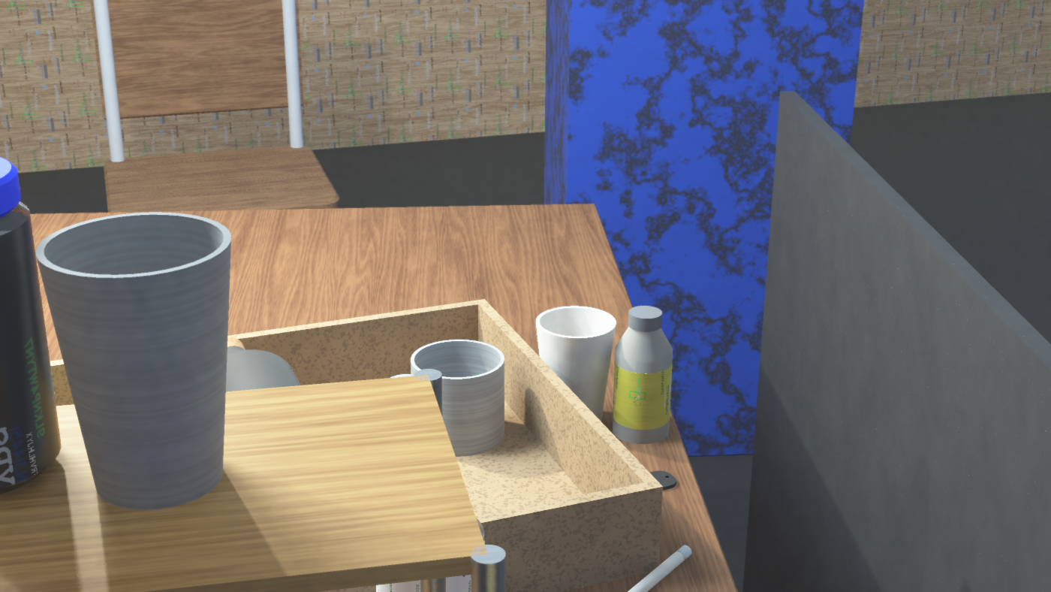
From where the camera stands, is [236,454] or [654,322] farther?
[654,322]

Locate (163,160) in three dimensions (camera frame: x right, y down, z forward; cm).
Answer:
(-76.8, -28.7, 299.8)

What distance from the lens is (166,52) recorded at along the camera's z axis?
115.96 inches

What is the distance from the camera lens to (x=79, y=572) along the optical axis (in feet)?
1.75

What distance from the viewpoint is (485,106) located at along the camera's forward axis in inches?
189.59

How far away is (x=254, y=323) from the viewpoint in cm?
154.9

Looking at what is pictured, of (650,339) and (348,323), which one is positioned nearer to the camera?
(650,339)

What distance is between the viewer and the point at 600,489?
1167 mm

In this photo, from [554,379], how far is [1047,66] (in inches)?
185.71

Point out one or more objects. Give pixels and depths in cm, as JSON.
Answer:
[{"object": "cup", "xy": [579, 353], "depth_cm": 127.4}]

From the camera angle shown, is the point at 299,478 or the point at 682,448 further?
the point at 682,448

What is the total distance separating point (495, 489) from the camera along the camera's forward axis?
1.21 meters

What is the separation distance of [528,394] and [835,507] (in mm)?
556

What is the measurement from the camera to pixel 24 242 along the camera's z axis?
22.26 inches

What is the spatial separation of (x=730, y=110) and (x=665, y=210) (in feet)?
0.70

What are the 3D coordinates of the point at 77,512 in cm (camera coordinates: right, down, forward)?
(-18.2, 8.8, 57.5)

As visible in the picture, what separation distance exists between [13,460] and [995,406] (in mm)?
873

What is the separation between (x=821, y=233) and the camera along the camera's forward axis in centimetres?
172.2
